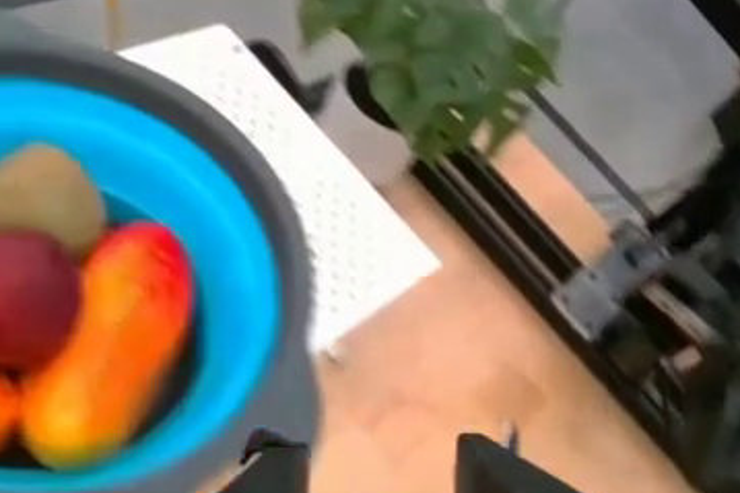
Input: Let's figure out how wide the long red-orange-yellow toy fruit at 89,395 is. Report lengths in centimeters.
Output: 3.9 centimetres, roughly.
